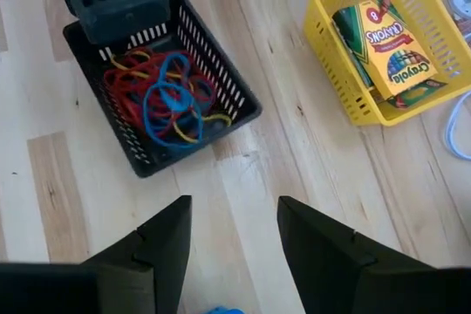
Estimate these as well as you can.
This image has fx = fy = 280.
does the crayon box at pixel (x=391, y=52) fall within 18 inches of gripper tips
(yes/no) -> yes
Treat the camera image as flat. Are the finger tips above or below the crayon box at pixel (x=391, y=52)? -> below
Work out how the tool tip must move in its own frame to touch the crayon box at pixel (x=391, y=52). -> right by 6.5 inches; up by 2.2 inches; forward by 7.6 inches
